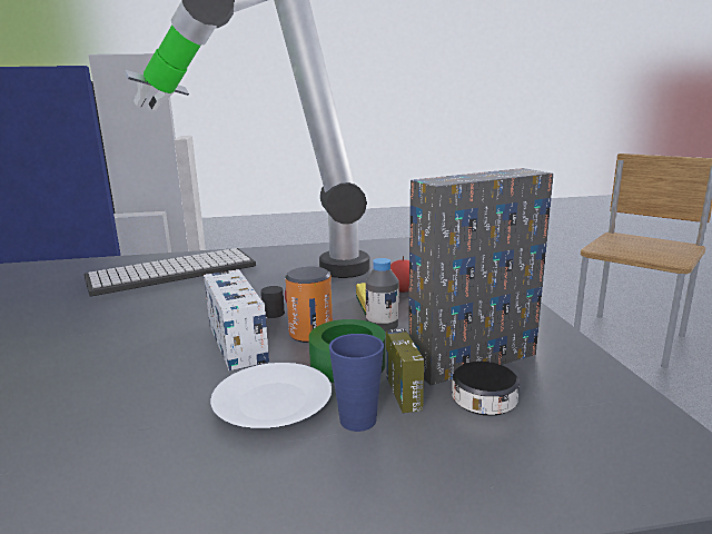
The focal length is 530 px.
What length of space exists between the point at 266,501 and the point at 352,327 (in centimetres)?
33.1

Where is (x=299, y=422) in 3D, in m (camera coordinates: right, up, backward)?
(-0.070, -0.194, -0.663)

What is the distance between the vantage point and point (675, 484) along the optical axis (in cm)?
54.7

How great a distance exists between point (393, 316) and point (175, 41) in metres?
0.609

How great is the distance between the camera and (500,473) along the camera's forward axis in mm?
568

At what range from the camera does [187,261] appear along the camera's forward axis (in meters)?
1.253

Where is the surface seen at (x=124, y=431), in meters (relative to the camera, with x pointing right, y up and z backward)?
(-0.286, -0.202, -0.653)

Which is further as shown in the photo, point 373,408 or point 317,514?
point 373,408

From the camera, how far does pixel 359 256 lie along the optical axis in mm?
1195

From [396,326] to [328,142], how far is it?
16.32 inches

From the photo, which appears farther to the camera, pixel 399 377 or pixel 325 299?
pixel 325 299

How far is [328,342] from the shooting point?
0.816 m

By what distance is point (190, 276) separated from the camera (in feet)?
3.877

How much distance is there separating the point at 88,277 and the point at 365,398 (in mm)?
814

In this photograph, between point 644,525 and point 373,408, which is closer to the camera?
point 644,525

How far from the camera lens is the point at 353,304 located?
1022 mm

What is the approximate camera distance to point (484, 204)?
688mm
